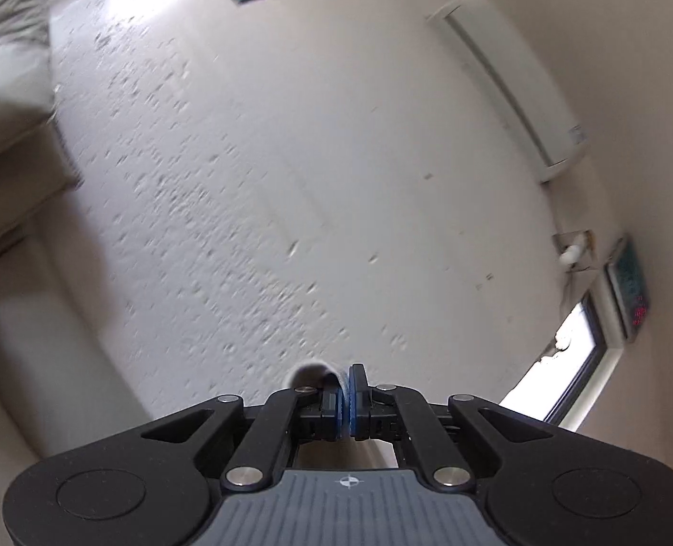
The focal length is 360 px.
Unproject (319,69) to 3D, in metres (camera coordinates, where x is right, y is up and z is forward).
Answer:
(-0.064, 0.663, 1.026)

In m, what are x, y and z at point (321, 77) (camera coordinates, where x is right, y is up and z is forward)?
(-0.055, 0.629, 1.025)

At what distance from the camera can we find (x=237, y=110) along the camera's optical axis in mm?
947

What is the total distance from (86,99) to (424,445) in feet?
4.117

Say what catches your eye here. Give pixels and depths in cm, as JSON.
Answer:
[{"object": "wall panel", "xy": [631, 287], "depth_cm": 142.5}, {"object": "textured white ceiling", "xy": [296, 168], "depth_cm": 97.4}]

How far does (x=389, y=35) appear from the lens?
3.655 ft

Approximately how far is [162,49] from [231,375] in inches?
41.28

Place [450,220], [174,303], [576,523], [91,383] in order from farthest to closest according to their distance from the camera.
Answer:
[450,220], [174,303], [91,383], [576,523]

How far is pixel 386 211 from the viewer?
103.0 cm

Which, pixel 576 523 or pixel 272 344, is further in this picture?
pixel 272 344

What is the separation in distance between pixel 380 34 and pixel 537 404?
1631 mm

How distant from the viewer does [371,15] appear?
1108mm

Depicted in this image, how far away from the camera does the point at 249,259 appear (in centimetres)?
91.8

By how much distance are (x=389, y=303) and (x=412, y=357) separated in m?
0.176

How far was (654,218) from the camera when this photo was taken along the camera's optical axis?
1.264 meters

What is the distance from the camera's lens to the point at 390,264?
101.6cm

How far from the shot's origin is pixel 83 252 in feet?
2.620

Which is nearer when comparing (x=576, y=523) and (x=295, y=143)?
(x=576, y=523)
